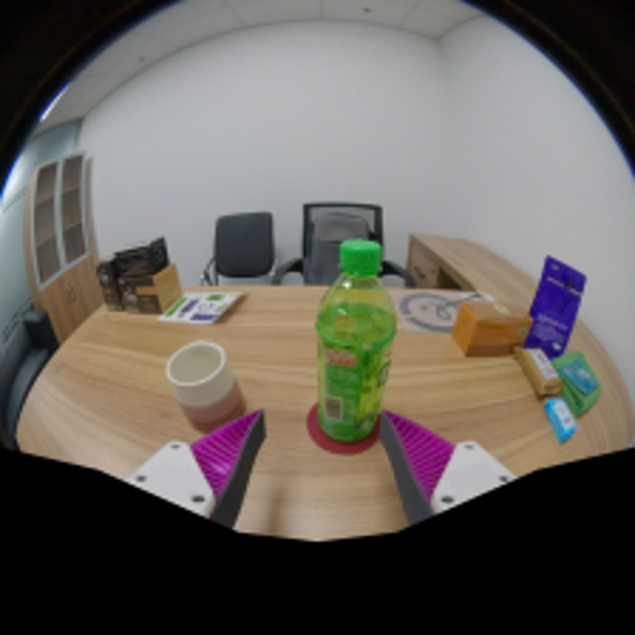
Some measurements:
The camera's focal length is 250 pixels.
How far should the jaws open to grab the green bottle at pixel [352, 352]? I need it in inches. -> Roughly 2.1 inches.
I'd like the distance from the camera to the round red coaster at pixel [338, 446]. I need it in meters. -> About 0.239 meters.
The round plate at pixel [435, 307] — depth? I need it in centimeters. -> Looks like 50.9 centimeters.
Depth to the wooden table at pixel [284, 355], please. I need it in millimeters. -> 378 millimeters, roughly.
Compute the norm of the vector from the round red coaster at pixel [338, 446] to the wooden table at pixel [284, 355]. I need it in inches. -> It's about 6.9 inches.
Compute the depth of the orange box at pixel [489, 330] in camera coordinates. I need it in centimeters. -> That's 33.5 centimeters.
